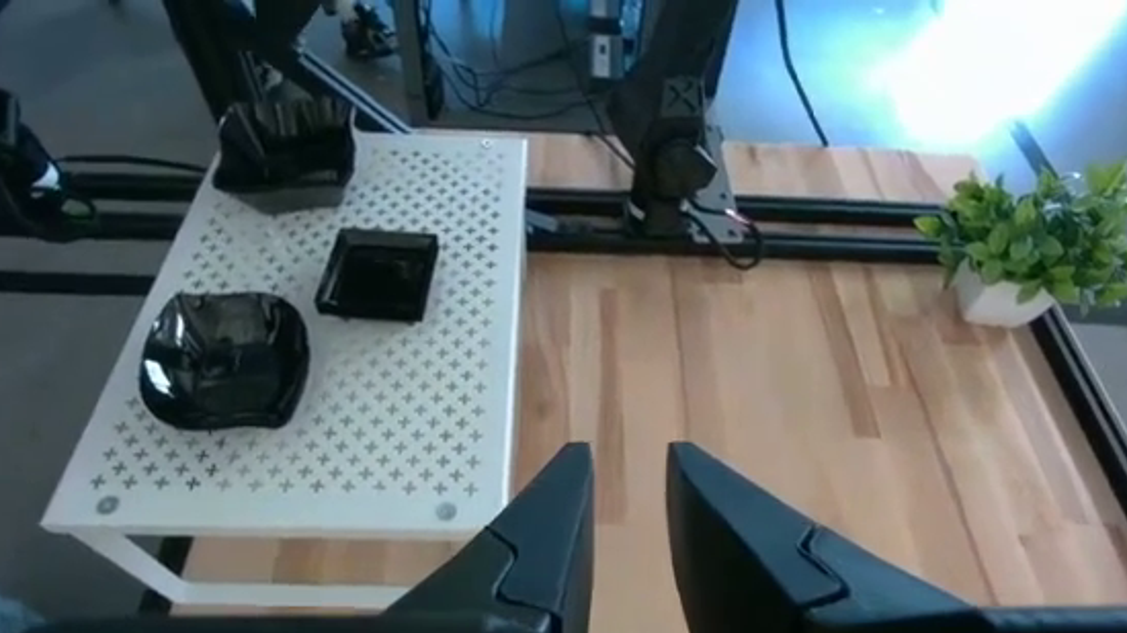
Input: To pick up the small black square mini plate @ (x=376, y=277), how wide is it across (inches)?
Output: Approx. 2.5 inches.
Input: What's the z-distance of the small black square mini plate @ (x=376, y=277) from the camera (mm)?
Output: Approx. 408 millimeters.
